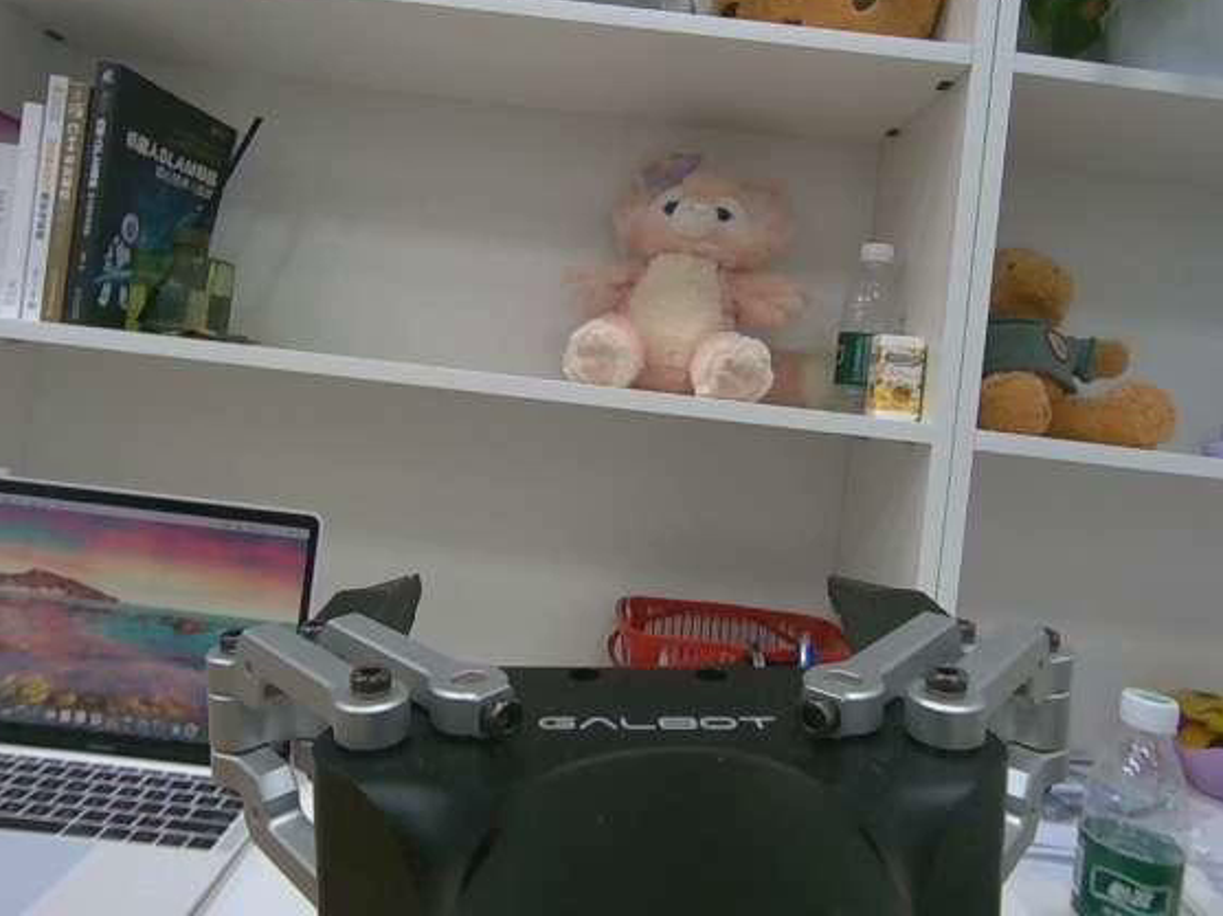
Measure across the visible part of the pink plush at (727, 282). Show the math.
True span ≈ 19.6 cm
Opposite edges: (615, 265), (802, 294)
Apparent span = √((802 − 615)² + (294 − 265)²) = 189 px
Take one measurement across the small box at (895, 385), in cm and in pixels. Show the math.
True span ≈ 7.8 cm
Opposite edges: (892, 419), (901, 336)
Apparent span = √((901 − 892)² + (419 − 336)²) = 83 px
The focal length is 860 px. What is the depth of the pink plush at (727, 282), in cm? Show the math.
Depth = focal length × true span / apparent span = 860 × 19.6 / 189 = 89.2 cm
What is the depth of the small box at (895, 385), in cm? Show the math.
Depth = focal length × true span / apparent span = 860 × 7.8 / 83 = 80.8 cm
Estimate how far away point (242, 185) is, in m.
1.01
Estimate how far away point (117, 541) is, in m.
0.68
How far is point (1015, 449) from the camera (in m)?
0.77
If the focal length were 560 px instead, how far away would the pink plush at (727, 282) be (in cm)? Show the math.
Depth = focal length × true span / apparent span = 560 × 19.6 / 189 = 58.1 cm
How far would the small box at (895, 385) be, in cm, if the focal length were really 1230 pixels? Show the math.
Depth = focal length × true span / apparent span = 1230 × 7.8 / 83 = 115.6 cm
